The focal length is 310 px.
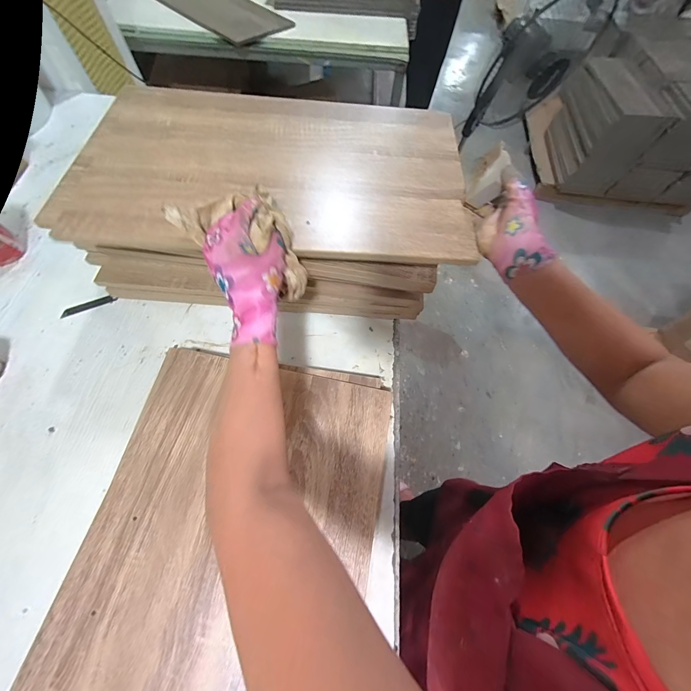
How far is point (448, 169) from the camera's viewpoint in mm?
496

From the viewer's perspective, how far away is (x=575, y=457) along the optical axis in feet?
4.34

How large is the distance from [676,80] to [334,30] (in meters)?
1.79

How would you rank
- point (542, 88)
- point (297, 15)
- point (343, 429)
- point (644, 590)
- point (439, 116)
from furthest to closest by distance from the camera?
1. point (297, 15)
2. point (542, 88)
3. point (439, 116)
4. point (343, 429)
5. point (644, 590)

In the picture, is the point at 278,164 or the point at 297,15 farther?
the point at 297,15

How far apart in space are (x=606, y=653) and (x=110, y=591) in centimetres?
46.9

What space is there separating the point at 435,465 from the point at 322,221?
46.71 inches

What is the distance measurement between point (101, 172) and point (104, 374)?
314mm

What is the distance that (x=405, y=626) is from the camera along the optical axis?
1.571ft

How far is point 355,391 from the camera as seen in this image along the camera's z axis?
0.48m

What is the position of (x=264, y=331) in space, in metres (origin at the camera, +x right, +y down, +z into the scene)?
(-0.087, -0.015, 0.336)

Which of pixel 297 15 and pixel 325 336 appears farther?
pixel 297 15

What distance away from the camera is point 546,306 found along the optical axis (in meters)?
0.39

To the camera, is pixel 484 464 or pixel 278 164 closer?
pixel 278 164

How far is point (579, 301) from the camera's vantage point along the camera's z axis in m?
0.36

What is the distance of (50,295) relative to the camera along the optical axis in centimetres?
58.1

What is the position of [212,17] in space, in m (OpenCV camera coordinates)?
(-0.500, -1.235, 1.175)

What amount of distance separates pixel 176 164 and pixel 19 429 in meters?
0.47

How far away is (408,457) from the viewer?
1324 millimetres

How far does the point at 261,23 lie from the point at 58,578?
1.73m

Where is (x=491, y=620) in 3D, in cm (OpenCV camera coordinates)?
(9.3, 17.4, 19.8)

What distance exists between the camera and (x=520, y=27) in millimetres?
967

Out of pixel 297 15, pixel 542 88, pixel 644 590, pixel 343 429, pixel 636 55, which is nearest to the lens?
pixel 644 590
